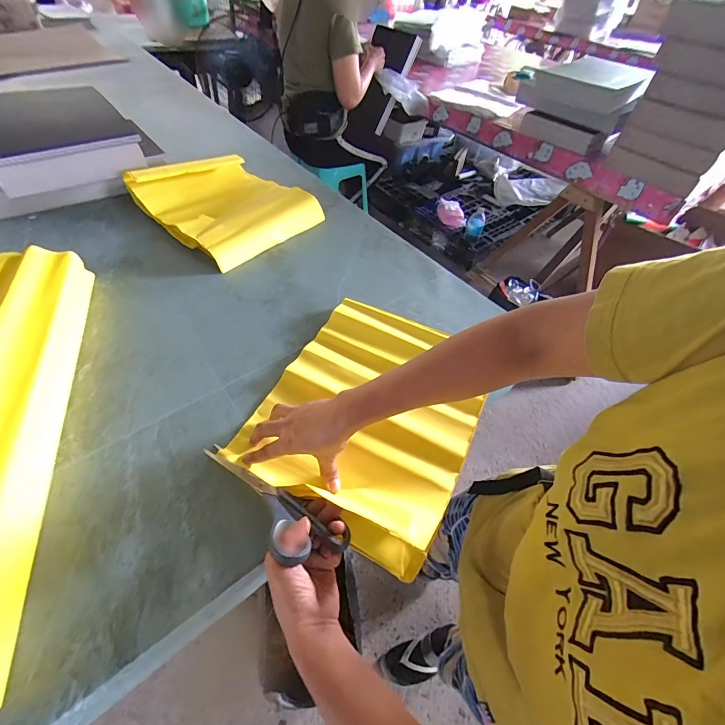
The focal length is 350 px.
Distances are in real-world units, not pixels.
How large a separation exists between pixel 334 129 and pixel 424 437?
1.488m

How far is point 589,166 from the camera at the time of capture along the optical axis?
4.204 feet

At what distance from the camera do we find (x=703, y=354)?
21.1cm

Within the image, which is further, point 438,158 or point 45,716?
point 438,158

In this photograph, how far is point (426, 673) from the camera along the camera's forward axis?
3.119ft

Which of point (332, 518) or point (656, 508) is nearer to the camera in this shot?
point (656, 508)

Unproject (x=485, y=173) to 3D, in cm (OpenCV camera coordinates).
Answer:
(81.2, -124.6, 232.9)

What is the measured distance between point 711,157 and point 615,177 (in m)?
0.244

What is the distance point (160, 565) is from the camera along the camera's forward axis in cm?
36.7

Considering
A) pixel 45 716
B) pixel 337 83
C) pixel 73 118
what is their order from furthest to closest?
pixel 337 83 > pixel 73 118 > pixel 45 716

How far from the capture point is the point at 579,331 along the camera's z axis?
29.8 cm

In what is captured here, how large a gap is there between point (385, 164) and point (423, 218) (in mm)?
435

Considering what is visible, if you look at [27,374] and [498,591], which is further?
[27,374]

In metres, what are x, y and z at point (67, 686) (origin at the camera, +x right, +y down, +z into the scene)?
(-0.257, 0.282, 0.308)

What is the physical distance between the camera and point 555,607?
10.21 inches

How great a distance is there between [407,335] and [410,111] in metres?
1.464

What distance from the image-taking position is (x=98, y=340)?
55.1 cm

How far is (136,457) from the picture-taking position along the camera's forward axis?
0.439 metres

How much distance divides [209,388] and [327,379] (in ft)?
0.561

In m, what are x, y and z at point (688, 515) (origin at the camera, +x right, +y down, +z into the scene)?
(0.176, 0.082, 0.190)

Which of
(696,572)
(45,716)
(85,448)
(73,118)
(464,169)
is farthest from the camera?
(464,169)

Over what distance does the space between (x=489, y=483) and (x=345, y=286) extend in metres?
0.422

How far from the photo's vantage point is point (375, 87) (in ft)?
5.187
